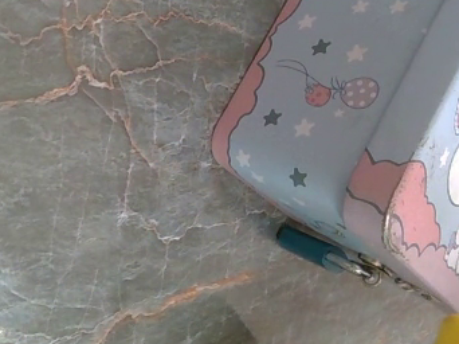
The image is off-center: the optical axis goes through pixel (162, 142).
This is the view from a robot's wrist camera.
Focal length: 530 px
Report x, y, z in cm for the teal-blue padlock, relative to the camera, with axes x right, y forward, z up.
Answer:
[6.6, 23.3, -4.7]
